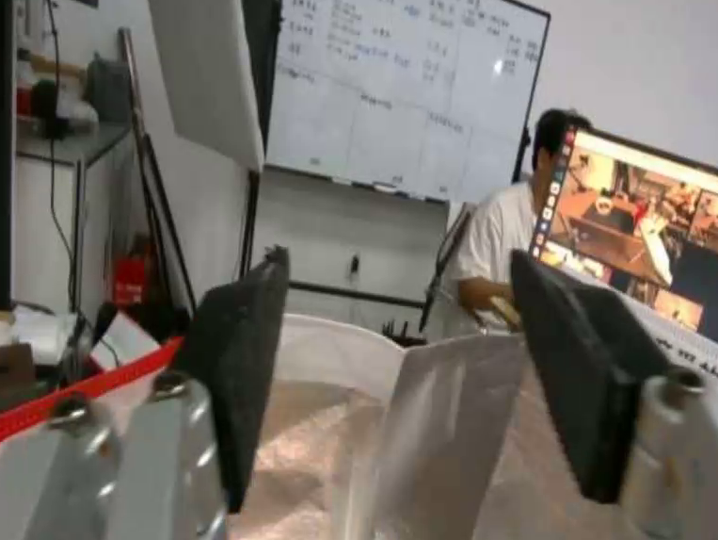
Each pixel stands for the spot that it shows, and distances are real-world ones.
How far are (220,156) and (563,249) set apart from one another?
2.03 metres

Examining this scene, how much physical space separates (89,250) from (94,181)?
211 mm

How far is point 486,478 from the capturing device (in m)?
0.33

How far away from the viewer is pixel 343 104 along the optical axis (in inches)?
102.86

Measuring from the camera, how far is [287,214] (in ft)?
9.21

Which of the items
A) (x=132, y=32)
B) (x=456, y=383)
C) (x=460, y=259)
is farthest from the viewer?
(x=132, y=32)

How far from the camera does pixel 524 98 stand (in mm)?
2915

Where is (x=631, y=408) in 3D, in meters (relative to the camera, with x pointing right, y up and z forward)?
(0.049, -0.019, 0.080)

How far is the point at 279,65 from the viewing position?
8.111ft

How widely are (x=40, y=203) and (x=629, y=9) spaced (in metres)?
3.35

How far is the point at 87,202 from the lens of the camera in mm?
1673

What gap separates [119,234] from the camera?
2.44 metres

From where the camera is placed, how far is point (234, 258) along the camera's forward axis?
2.83 m

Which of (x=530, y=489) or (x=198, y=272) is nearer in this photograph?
(x=530, y=489)

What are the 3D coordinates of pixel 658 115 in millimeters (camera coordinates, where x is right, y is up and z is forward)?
(2141, 828, 3214)

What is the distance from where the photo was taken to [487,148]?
115.81 inches

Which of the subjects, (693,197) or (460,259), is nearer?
(693,197)

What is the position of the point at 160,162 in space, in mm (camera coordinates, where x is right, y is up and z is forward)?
(-1107, 450, 2598)

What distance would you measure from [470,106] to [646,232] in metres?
1.85

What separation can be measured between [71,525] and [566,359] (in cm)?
9.3

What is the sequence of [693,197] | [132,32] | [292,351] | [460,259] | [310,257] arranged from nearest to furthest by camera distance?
[292,351]
[693,197]
[460,259]
[132,32]
[310,257]

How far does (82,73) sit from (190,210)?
72.6 cm
